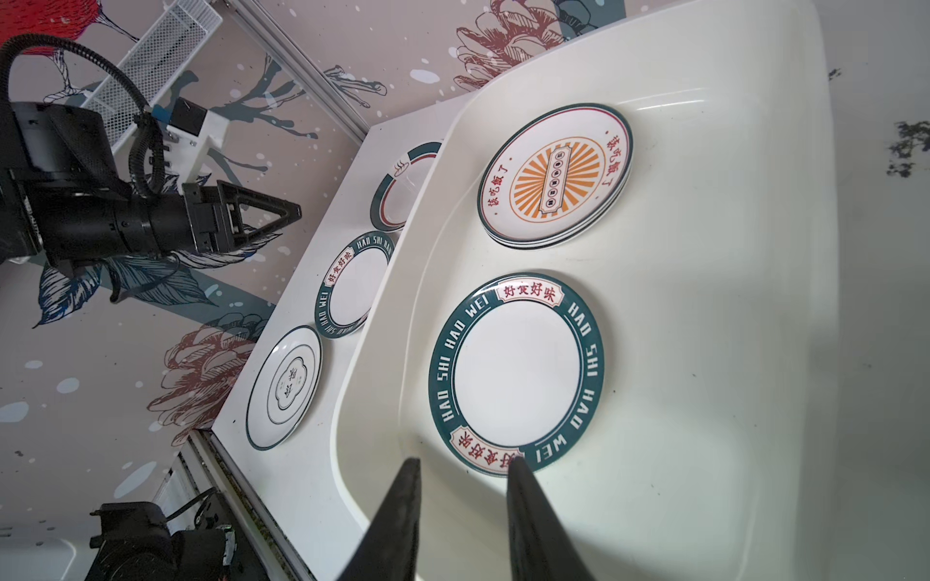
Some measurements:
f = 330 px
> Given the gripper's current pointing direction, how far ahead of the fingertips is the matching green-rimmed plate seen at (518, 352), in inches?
7.6 in
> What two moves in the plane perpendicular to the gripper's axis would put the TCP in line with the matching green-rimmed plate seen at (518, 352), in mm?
57 mm right and 110 mm down
